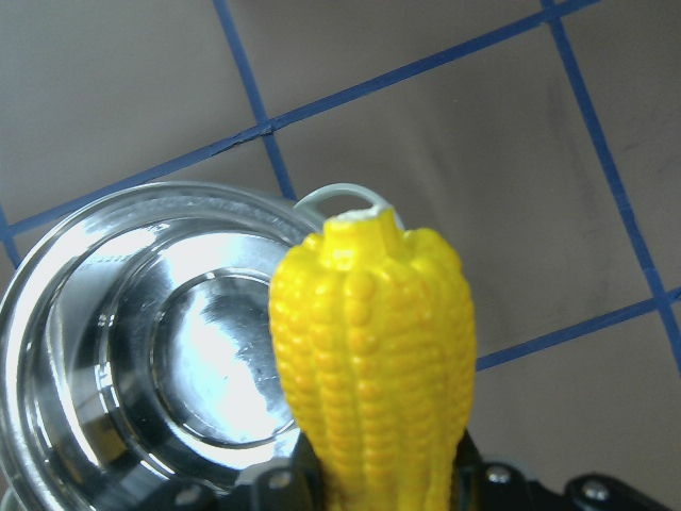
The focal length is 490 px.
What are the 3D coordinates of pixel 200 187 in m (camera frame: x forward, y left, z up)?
(0.269, 0.077, 0.038)

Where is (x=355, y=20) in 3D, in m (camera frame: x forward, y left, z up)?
(0.394, -0.011, 0.189)

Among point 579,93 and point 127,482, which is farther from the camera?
point 579,93

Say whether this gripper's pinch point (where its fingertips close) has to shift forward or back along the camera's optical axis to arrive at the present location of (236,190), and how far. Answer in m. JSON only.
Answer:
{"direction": "forward", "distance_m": 0.106}

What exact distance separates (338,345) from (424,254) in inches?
1.10

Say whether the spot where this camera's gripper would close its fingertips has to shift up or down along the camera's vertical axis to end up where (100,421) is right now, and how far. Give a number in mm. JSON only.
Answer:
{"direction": "down", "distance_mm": 53}

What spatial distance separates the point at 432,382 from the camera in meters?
0.108

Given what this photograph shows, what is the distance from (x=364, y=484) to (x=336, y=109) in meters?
0.329

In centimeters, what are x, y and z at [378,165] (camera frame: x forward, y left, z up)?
(39.5, -2.9, 7.3)

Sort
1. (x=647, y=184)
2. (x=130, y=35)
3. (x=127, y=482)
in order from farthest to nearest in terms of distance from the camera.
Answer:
1. (x=130, y=35)
2. (x=647, y=184)
3. (x=127, y=482)

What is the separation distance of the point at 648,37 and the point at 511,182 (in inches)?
5.93

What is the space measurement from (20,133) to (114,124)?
8.4 centimetres

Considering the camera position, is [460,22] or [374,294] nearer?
[374,294]

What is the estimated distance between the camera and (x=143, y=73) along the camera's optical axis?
408mm

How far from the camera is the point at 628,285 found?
38.2 centimetres

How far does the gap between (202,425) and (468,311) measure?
0.313 m

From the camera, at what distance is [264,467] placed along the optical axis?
11.9cm

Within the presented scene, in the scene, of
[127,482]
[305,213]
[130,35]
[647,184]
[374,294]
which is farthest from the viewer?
[130,35]

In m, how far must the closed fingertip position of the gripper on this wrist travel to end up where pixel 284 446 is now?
0.224

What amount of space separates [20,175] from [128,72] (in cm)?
12.7

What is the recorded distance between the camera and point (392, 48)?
0.392 meters

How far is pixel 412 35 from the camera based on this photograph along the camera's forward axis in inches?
15.37

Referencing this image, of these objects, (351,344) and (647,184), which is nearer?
(351,344)

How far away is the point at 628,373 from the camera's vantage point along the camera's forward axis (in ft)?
1.257

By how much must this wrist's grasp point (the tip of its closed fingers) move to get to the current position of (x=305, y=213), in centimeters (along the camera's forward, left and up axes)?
(11.4, 3.2, 8.2)

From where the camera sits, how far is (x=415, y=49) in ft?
1.281

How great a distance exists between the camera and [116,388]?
0.351 m
